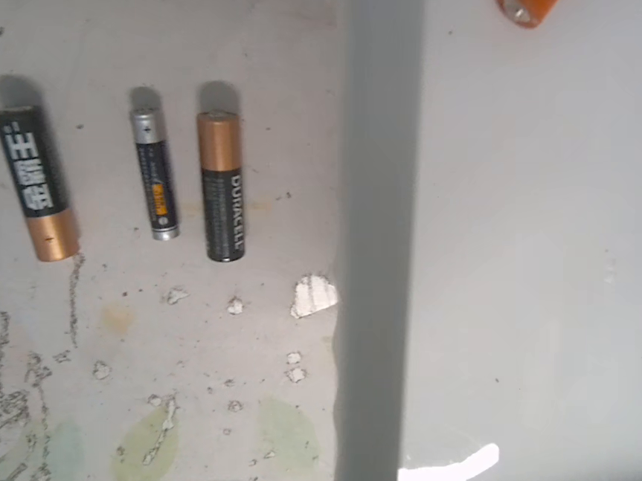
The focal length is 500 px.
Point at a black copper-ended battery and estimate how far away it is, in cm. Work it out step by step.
Position in the image: (221, 158)
Opposite edges: (217, 111), (228, 261)
Size in pixels = sqrt((228 - 217)**2 + (261 - 111)**2) = 150 px
Real size ~ 5.1 cm
Depth = focal length * real size / size in pixels = 500 * 5.1 / 150 = 17.0 cm
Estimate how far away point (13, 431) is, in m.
0.224
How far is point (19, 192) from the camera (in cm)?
17.3
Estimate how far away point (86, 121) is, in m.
0.173
